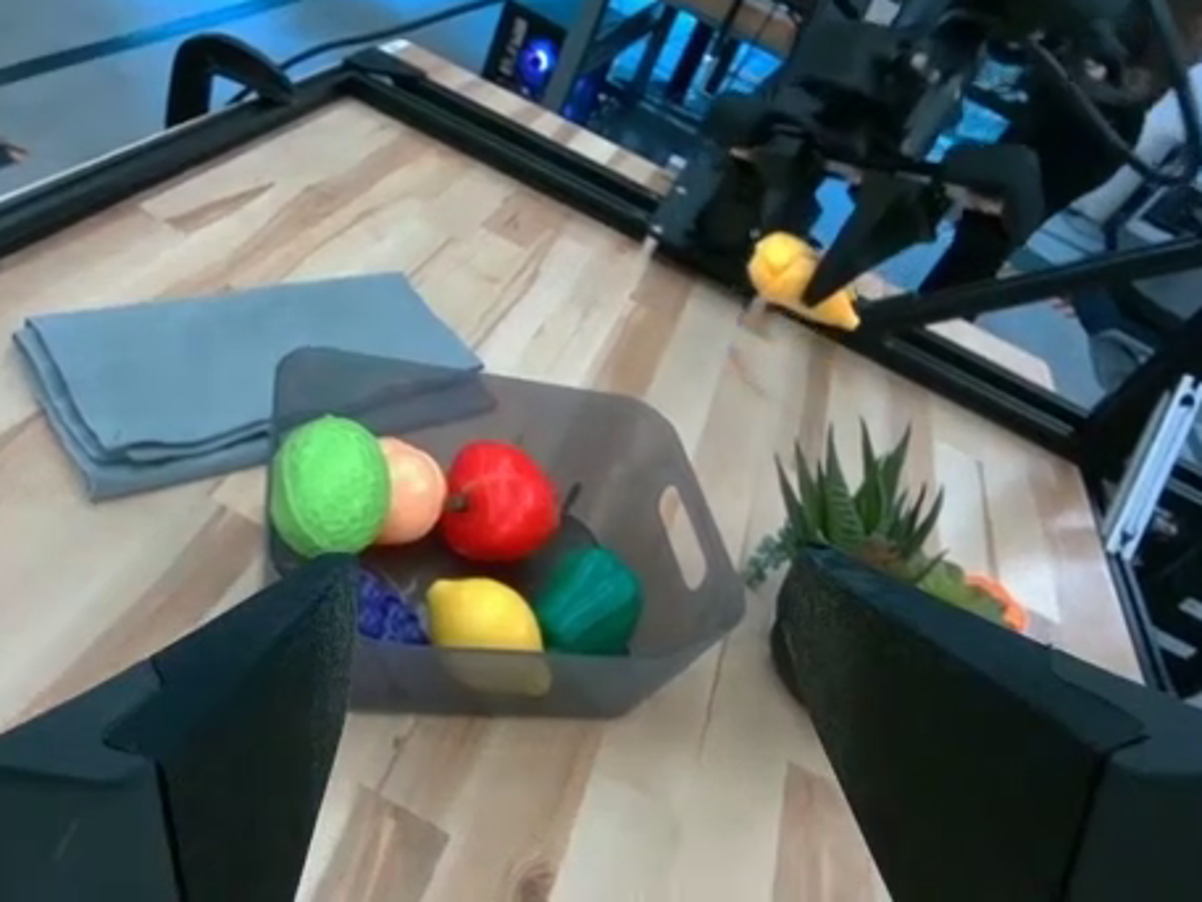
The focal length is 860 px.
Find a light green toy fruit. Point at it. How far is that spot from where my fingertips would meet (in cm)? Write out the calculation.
Where the fingertips would meet: pixel (566, 586), depth ≈ 11.0 cm
Light green toy fruit: pixel (330, 498), depth ≈ 32.8 cm
Forward = object depth - fingertip depth = 32.8 - 11.0 = 21.8 cm
Right of the fingertips ≈ -7.0 cm
Down from the fingertips ≈ 0.4 cm
Straight-line distance = sqrt(forward^2 + right^2 + down^2) = sqrt(21.8^2 + (-7.0)^2 + 0.4^2) = 22.9 cm
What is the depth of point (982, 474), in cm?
66.0
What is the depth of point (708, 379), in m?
0.63
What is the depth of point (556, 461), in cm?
45.2
